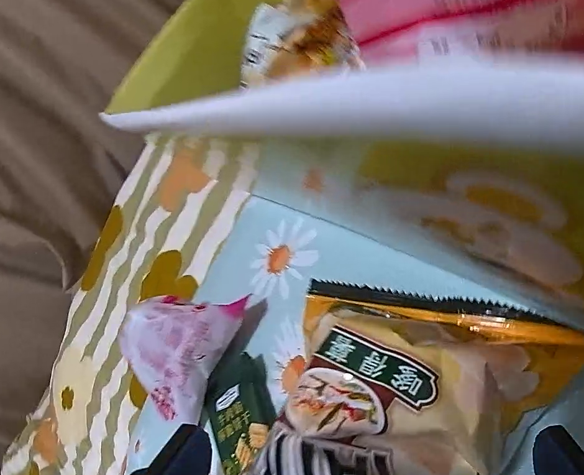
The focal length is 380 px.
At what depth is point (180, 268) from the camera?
69.7cm

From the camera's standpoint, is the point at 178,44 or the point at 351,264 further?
the point at 178,44

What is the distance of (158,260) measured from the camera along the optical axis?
2.517ft

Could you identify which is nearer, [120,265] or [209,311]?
[209,311]

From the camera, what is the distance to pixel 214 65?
10.58 inches

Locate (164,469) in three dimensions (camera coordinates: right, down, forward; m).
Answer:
(-0.034, 0.053, 0.077)

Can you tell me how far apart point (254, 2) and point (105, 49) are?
1.074 metres

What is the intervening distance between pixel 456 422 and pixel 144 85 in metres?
0.272

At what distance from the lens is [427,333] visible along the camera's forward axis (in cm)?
9.4

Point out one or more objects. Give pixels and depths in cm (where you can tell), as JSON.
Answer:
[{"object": "yellow-green box", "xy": [525, 220]}, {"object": "yellow chip bag", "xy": [432, 382], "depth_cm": 8.4}]

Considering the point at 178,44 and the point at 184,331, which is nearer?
the point at 184,331

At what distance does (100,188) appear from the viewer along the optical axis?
48.58 inches

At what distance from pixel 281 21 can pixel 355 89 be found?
0.191m

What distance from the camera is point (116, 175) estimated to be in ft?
4.150

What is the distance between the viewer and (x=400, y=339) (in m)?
0.093

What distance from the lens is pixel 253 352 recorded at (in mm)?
217

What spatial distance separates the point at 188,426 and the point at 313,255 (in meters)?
0.137

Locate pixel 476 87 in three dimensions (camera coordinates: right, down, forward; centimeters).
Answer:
(1.7, -1.6, 3.3)
